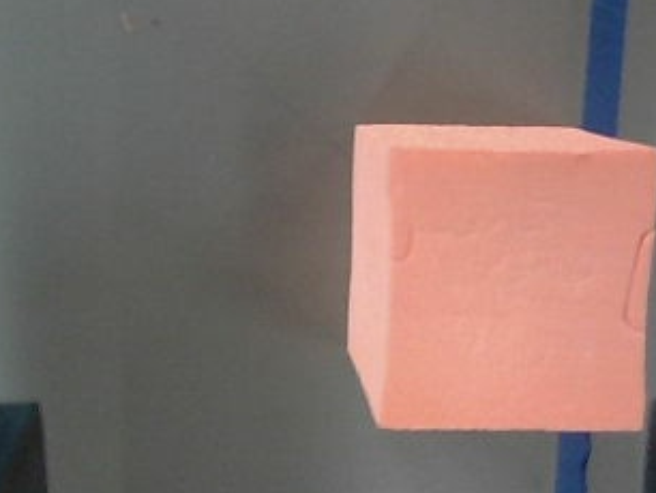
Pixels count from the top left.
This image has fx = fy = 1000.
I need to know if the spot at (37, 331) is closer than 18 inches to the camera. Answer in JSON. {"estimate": true}
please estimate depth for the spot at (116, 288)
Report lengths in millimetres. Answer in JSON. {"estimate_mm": 274}
